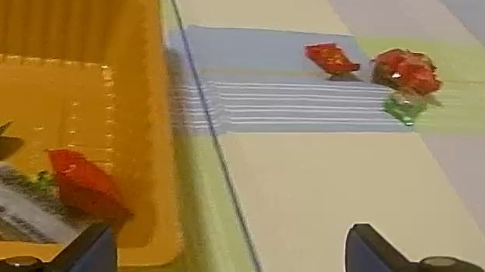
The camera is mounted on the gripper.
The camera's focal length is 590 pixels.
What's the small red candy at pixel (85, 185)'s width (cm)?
2.7 centimeters

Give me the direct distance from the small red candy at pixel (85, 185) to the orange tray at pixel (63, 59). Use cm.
18.6 centimeters

